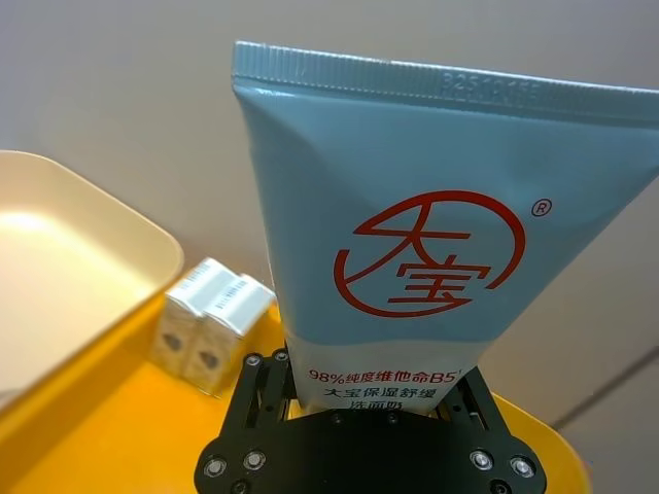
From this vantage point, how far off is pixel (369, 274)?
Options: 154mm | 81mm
81mm
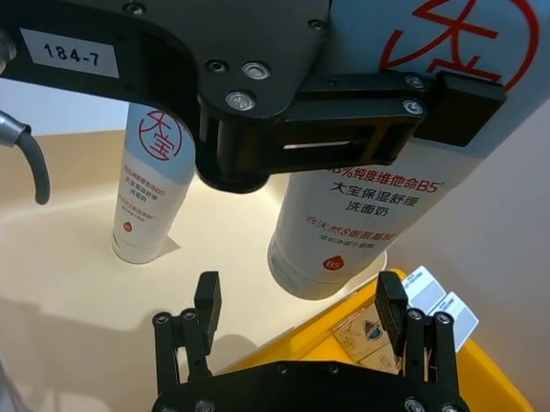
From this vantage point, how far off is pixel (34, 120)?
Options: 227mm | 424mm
424mm
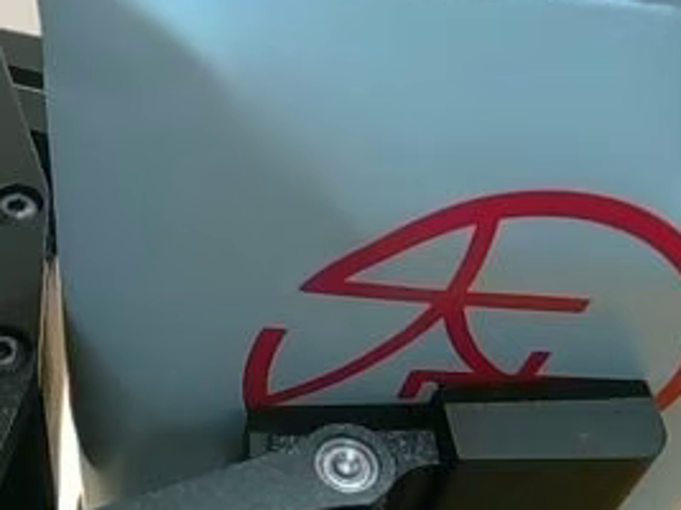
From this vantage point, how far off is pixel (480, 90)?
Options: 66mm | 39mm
66mm
